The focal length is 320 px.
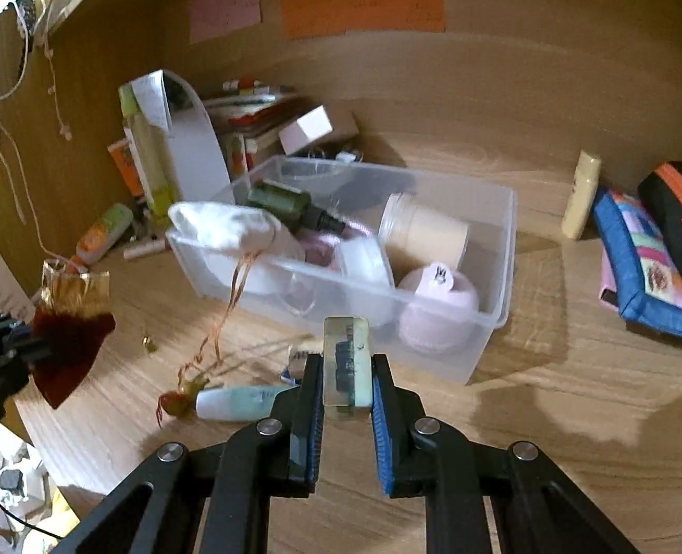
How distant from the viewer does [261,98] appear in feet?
1.090

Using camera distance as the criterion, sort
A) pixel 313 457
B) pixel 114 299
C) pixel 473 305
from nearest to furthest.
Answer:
1. pixel 313 457
2. pixel 473 305
3. pixel 114 299

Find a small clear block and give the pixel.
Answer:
(347, 356)

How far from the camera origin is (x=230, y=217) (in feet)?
0.662

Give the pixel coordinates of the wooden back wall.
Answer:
(557,70)

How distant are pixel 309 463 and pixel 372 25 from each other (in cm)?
40.8

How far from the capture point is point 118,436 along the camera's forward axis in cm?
18.4

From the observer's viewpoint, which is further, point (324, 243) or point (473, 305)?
point (324, 243)

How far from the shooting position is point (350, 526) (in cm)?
13.8

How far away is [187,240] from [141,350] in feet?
0.379

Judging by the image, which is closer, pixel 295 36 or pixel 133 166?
pixel 295 36

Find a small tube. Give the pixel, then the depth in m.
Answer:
(239,401), 0.193 m

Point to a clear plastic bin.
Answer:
(494, 273)

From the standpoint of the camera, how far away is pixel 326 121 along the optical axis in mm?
329

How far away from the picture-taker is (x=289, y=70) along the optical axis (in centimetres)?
36.9

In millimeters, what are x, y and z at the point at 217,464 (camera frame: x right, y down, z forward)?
(-32, 48, 68)

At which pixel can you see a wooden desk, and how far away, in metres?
(531, 408), 0.175 metres

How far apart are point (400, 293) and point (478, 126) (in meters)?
0.274

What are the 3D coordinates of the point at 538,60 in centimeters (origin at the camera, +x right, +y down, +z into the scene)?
(21.1, -23.5, 23.8)

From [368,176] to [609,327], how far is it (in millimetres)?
271

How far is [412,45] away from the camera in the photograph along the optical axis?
0.291 metres

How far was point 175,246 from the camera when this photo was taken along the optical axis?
248 mm
